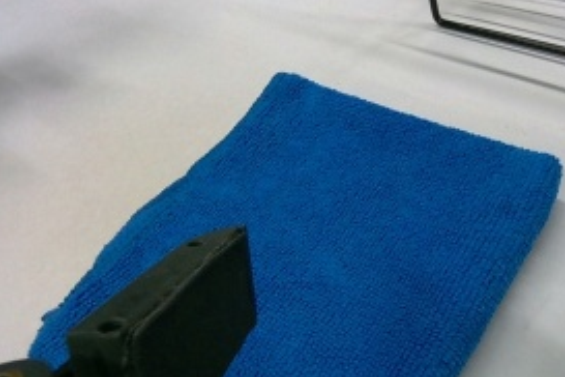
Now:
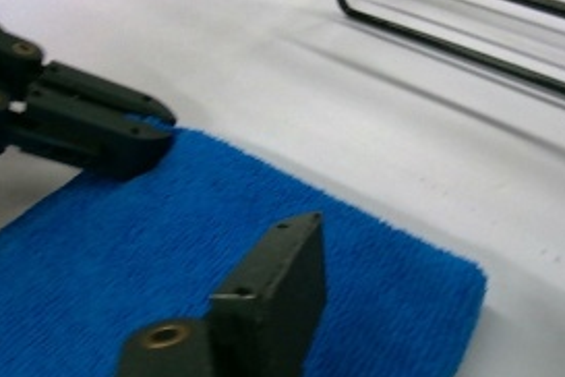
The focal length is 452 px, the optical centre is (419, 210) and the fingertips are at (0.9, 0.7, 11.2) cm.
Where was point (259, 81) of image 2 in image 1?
[375, 70]
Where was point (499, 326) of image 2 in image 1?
out of view
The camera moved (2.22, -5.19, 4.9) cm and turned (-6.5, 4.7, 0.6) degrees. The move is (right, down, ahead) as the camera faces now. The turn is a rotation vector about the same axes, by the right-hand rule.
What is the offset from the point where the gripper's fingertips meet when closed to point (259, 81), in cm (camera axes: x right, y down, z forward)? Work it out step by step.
In image 1: (375, 70)
Lens distortion: small
Corrected for the turn = (375, 70) rotated by (6.5, -4.7, -0.6) degrees = (333, 10)
Disparity in x = 333 - 259 = 74 px
Pixels from centre = 333 - 419 = -86 px
Depth = (focal length * move right - pixels from centre * move ahead) / disparity = (452 * 2.22 - (-86) * 4.9) / 74 = (1003.44 - (-421.4)) / 74 = 1424.84 / 74 = 19.3 cm
Right of the camera = (x - centre x) * depth / focal length = (259 - 419) * 19.3 / 452 = -6.8 cm
Down from the camera = (y - centre y) * depth / focal length = (81 - 210) * 19.3 / 452 = -5.5 cm
Offset = (right, down, depth) - fingertips = (-6.8, -5.5, 19.3) - (0.9, 0.7, 11.2) = (-7.7, -6.2, 8.1) cm
Is that point where the fingertips would close? no
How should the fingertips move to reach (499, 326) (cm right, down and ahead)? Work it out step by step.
In image 1: out of view, so can't triangulate
Estimated depth: about 12.5 cm
Right of the camera = (x - centre x) * depth / focal length = (499 - 419) * 12.5 / 452 = 2.2 cm
Down from the camera = (y - centre y) * depth / focal length = (326 - 210) * 12.5 / 452 = 3.2 cm
Offset = (right, down, depth) - fingertips = (2.2, 3.2, 12.5) - (0.9, 0.7, 11.2) = (1.3, 2.5, 1.3) cm
Is that point where the fingertips would close? no
